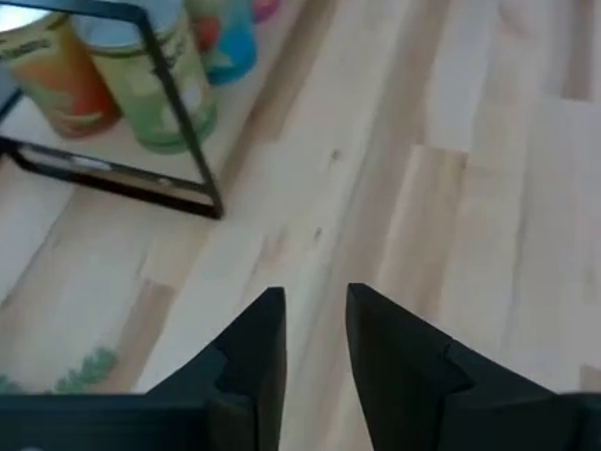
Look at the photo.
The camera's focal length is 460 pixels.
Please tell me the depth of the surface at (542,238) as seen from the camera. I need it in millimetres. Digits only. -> 333
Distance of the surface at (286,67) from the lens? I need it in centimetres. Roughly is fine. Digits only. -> 44
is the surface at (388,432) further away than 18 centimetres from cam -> no
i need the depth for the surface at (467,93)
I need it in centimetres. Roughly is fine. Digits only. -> 41
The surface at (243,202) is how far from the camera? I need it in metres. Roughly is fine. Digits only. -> 0.36
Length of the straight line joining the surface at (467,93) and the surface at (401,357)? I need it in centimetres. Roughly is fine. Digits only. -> 39
